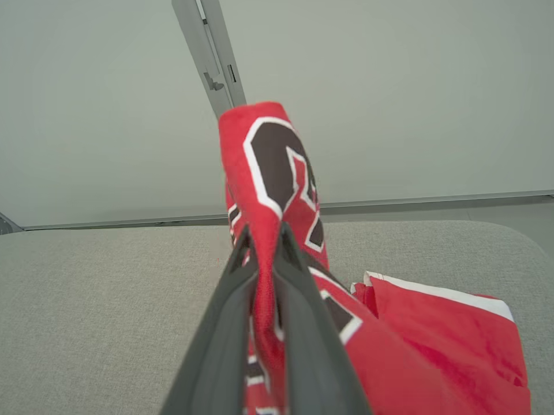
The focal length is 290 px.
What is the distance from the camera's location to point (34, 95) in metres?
0.56

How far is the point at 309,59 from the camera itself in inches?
19.80

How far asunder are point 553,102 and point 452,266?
45.1cm

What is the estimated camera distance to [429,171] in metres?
0.70

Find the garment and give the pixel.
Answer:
[261, 167]

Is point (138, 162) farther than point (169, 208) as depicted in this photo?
No

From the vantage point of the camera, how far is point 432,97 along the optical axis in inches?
21.66

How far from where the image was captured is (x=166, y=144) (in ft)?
2.14

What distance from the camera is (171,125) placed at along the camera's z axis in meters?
0.61

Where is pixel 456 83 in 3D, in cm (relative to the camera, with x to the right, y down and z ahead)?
(32.3, -22.4, 52.8)

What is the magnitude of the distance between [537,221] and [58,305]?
1056 mm

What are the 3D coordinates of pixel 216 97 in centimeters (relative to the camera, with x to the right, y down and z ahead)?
(-12.3, -22.1, 56.0)

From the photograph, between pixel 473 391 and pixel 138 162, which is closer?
pixel 473 391

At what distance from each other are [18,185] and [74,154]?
11.72 inches

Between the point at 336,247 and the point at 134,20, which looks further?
the point at 134,20

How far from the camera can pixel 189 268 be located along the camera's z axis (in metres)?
0.37

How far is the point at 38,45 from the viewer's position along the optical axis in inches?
18.71
